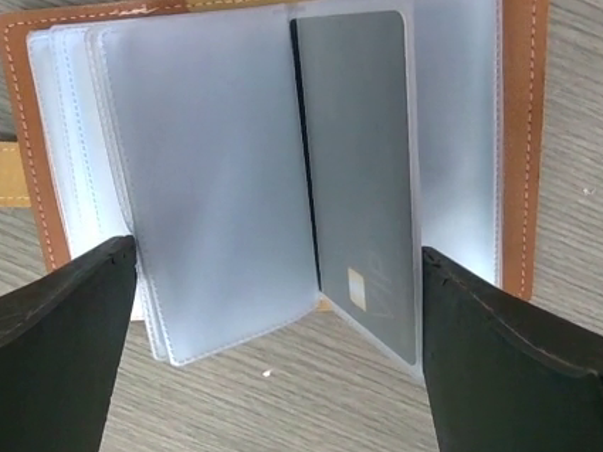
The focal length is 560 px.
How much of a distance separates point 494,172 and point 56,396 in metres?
0.120

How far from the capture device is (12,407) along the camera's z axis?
0.083m

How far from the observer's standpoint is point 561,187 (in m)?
0.172

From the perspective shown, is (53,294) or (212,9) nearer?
(53,294)

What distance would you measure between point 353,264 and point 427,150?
0.123 feet

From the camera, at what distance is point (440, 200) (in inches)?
5.96

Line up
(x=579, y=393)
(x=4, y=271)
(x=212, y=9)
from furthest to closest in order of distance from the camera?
(x=4, y=271) > (x=212, y=9) > (x=579, y=393)

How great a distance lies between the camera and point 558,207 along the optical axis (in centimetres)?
17.4

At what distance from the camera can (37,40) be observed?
0.151 meters

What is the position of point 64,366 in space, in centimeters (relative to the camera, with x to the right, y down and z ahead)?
(-4.4, 2.6, 10.3)

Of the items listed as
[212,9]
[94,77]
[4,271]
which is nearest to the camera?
[94,77]

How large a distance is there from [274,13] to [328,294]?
0.085 metres

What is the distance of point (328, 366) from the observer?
0.659ft

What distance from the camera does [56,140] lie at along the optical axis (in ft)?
0.523

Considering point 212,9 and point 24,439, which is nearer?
point 24,439

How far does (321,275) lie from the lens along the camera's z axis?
0.581ft

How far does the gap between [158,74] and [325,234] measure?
6.7 cm

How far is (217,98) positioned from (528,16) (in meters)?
0.088

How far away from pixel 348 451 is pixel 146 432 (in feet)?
0.255

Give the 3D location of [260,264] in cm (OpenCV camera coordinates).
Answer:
(-1.2, 1.1, 16.7)

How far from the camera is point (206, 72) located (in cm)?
14.3

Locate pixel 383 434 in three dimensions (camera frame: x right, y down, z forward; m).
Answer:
(0.030, 0.076, 0.209)

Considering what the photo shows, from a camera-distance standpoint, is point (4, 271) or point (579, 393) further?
point (4, 271)
